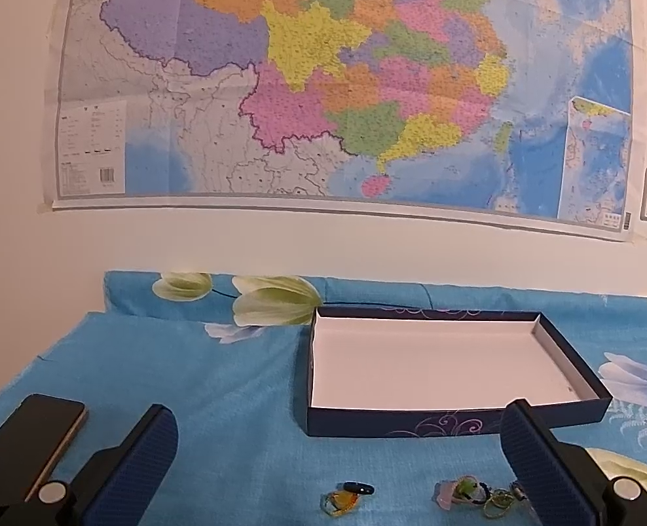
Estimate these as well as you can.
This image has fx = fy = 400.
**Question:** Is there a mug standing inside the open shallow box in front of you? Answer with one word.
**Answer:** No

**Question:** Guess how far point column 553, row 428 is from the lens. In millimeters, please.
**Answer:** around 312 mm

**Question:** If I'm looking through this camera, how far away is the worktop at pixel column 217, row 394 in millimeters?
**Answer:** around 360 mm

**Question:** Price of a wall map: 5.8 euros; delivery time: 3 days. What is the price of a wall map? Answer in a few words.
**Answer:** 5.8 euros

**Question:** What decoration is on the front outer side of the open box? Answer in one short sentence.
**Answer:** It has a swirling, curly line design.

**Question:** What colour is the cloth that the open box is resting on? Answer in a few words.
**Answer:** Mostly blue.

